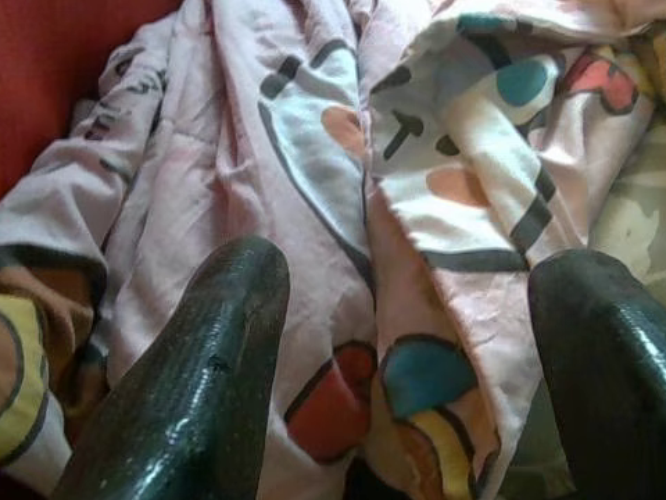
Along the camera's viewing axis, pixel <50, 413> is 22 centimeters out.
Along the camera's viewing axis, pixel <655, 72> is 30 centimeters out.
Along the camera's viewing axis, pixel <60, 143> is 29 centimeters out.
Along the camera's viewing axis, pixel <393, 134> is 29 centimeters out.
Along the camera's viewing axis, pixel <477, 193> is 26 centimeters out.
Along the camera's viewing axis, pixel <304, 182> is 28 centimeters out.
